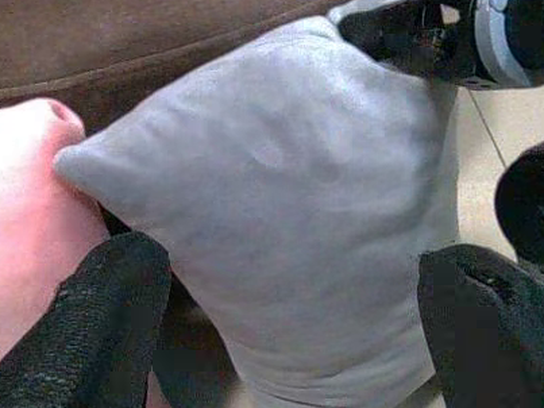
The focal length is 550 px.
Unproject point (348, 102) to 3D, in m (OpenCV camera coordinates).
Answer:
(0.042, -0.056, 0.306)

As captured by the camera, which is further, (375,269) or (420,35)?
(375,269)

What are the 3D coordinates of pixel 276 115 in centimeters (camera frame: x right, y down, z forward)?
(0.2, -4.8, 30.2)

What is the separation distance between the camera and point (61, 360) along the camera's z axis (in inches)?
2.47

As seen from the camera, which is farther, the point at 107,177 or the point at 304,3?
the point at 304,3

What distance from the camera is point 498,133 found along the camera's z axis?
2.713 ft

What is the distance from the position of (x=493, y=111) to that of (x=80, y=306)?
877 millimetres

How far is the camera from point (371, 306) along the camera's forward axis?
1.288 feet

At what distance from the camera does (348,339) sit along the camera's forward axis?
1.365ft

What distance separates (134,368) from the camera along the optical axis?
0.254ft

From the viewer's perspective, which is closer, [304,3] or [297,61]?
[297,61]

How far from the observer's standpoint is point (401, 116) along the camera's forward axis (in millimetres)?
317

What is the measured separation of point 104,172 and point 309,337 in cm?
20.1

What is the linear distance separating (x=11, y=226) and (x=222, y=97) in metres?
0.138

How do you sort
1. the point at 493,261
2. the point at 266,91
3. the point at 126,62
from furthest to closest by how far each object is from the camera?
the point at 126,62 > the point at 266,91 > the point at 493,261

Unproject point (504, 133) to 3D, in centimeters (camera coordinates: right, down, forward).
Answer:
(33.9, -10.3, 82.6)

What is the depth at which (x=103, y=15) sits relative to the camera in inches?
13.19

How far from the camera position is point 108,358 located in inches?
2.66

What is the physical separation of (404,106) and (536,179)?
14.7cm

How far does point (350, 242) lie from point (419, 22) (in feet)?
0.439

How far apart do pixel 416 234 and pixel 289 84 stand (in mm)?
134

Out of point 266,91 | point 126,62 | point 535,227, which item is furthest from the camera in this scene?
point 535,227

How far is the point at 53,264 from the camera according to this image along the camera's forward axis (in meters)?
0.321
